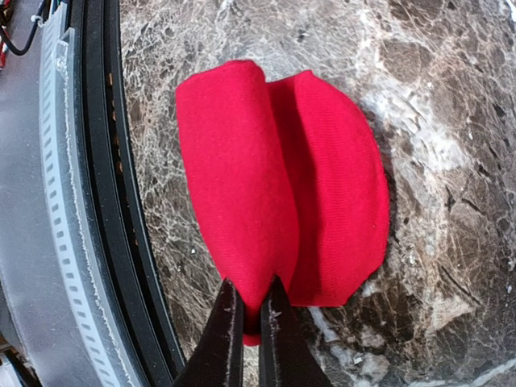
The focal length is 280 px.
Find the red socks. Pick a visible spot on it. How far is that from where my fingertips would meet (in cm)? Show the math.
Where the fingertips would meet: at (253, 292), depth ≈ 8.1 cm
Red socks: at (274, 185), depth ≈ 7.4 cm
Ahead = object depth − fingertip depth = 7.4 − 8.1 = -0.7 cm
Right of the fingertips ≈ 0.5 cm
Down from the fingertips ≈ -3.2 cm
Distance = √(ahead² + right² + down²) = √((-0.7)² + 0.5² + (-3.2)²) = 3.3 cm
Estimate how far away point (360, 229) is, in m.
0.077
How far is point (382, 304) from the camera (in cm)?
8.2
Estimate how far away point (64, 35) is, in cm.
16.8
